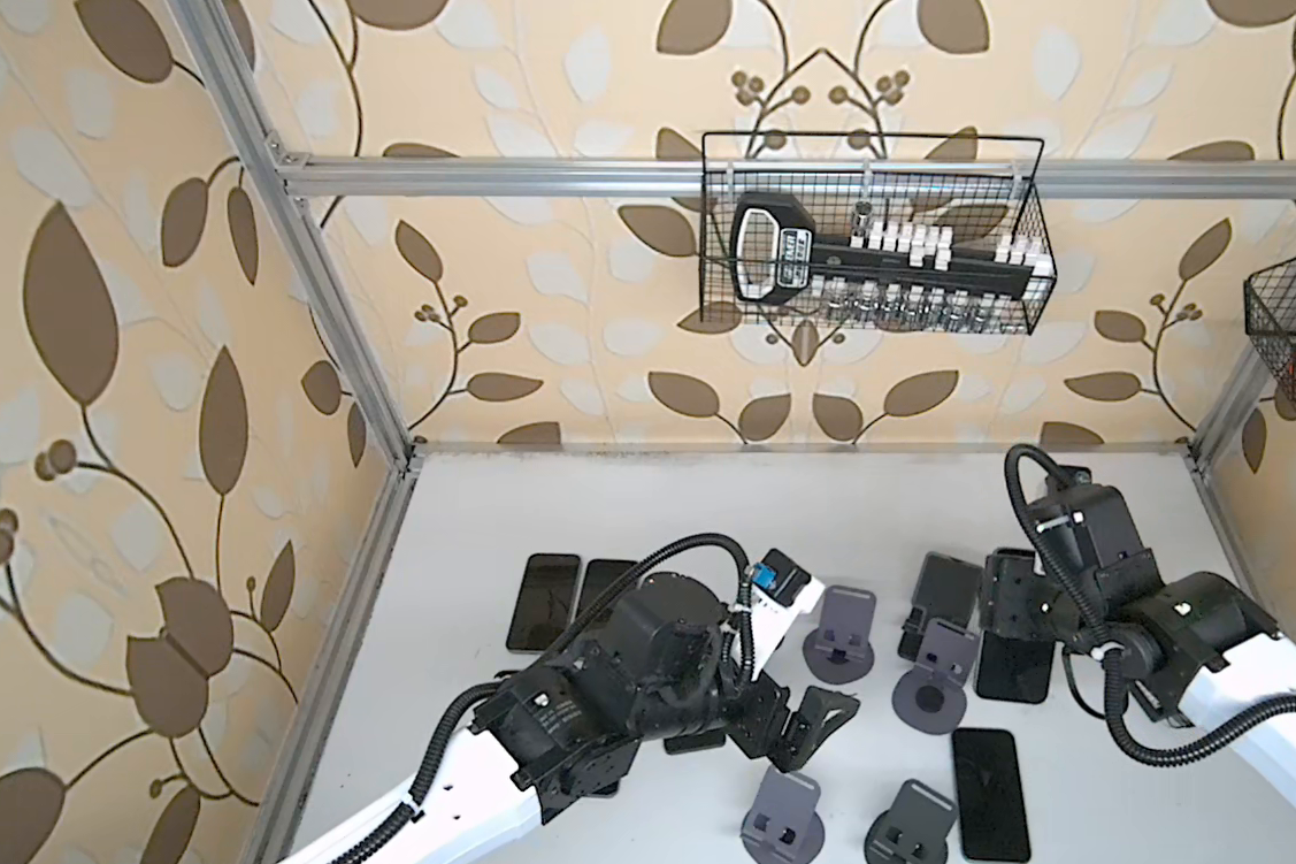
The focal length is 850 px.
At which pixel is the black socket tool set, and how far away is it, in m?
(779, 254), 0.862 m
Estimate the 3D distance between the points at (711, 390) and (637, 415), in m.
0.115
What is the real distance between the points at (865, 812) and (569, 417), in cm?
68.9
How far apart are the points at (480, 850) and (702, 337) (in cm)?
77.9
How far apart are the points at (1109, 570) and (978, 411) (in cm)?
66.6
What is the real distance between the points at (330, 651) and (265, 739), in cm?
14.5
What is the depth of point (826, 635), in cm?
96.1
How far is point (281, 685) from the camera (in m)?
0.995
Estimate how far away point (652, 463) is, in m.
1.224
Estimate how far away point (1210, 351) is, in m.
1.136
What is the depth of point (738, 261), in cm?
87.5
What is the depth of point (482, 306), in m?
1.091
